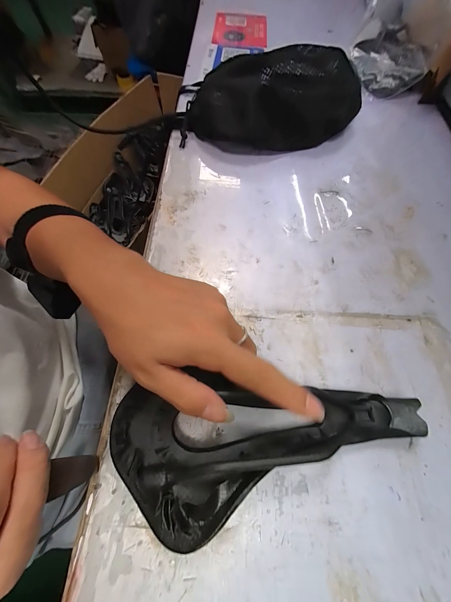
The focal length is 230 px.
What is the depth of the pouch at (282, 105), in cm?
33.6
